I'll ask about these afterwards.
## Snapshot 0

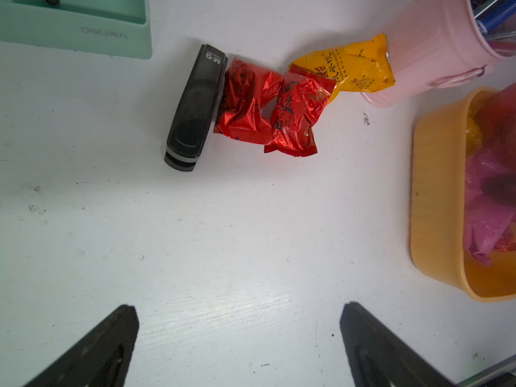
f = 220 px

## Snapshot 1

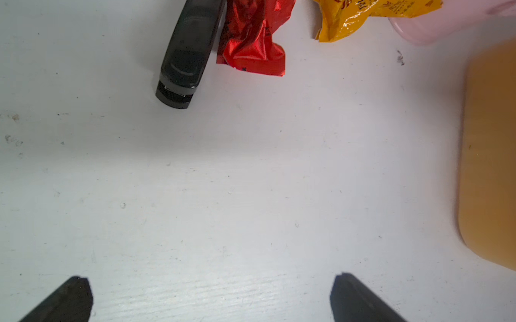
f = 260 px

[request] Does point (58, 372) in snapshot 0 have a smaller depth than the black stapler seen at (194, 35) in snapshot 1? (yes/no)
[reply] Yes.
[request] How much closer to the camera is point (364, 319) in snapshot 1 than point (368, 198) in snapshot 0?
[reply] 0.21 m.
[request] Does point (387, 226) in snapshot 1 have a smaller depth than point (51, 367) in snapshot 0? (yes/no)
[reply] No.
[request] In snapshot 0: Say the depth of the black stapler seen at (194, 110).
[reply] 0.17 m.
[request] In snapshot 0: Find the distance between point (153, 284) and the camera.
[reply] 0.20 m.
